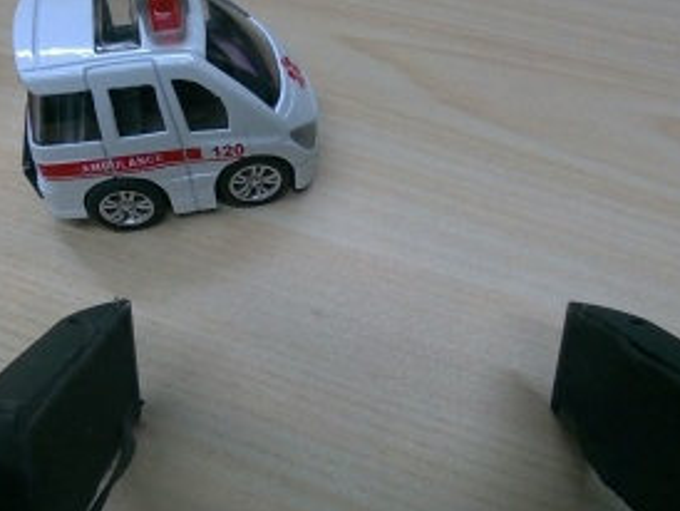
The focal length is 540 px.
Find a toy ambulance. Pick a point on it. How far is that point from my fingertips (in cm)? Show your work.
Where the fingertips would meet: at (342, 326), depth: about 11.2 cm
Toy ambulance: at (174, 102), depth: about 10.1 cm
Ahead = object depth - fingertip depth = 10.1 - 11.2 = -1.1 cm
Right of the fingertips: about -3.2 cm
Down from the fingertips: about -4.3 cm
Total distance = sqrt(ahead^2 + right^2 + down^2) = sqrt((-1.1)^2 + (-3.2)^2 + (-4.3)^2) = 5.5 cm
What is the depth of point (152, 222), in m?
0.123
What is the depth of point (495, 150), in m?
0.135
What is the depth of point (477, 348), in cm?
10.9
